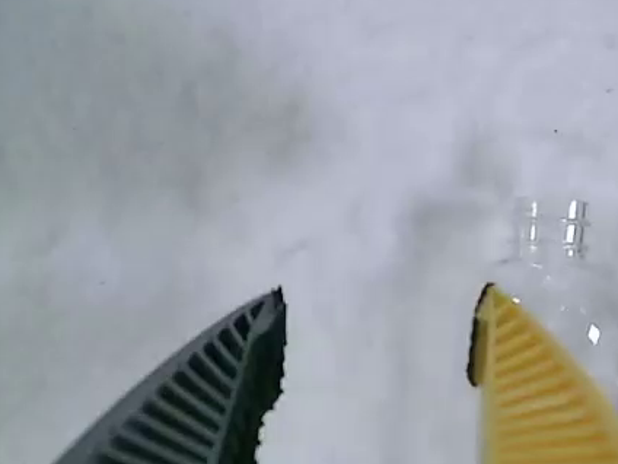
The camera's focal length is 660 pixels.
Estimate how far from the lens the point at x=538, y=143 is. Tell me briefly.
7.4 in.

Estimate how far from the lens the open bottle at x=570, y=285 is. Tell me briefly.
7.4 in.

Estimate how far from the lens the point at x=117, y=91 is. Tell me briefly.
6.6 in.

